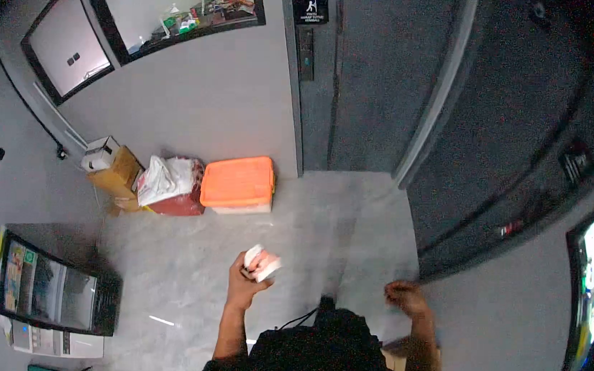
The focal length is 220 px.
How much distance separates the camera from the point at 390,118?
49.51 inches

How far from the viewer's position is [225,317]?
1.266ft

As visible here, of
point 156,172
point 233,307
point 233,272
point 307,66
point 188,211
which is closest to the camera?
point 233,307

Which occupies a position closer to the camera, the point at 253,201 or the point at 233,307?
the point at 233,307

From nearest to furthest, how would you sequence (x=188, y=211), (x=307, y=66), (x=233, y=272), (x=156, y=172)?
(x=233, y=272) < (x=307, y=66) < (x=156, y=172) < (x=188, y=211)

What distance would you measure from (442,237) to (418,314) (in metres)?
0.600

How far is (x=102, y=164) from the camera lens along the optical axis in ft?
3.910

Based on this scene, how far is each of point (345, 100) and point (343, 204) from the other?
74.5 cm

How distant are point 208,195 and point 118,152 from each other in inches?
32.03

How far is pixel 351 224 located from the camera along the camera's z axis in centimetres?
150.5

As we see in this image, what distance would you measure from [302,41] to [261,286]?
97.0 cm

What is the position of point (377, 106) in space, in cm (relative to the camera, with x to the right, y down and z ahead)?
(49.1, -48.5, 121.5)

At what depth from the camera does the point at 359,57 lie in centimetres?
96.0

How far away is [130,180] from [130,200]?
167mm

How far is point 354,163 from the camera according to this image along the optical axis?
5.445 feet

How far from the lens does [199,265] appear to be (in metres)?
1.494

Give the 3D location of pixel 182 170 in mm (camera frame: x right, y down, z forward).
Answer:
(-793, -122, 1397)

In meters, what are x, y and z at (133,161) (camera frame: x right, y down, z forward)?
(-1.250, -0.213, 1.351)

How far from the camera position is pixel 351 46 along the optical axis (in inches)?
35.62

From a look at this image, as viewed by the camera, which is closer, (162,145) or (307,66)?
(307,66)

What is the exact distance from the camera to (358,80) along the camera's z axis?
3.555ft

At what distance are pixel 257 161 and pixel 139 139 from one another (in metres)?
0.912
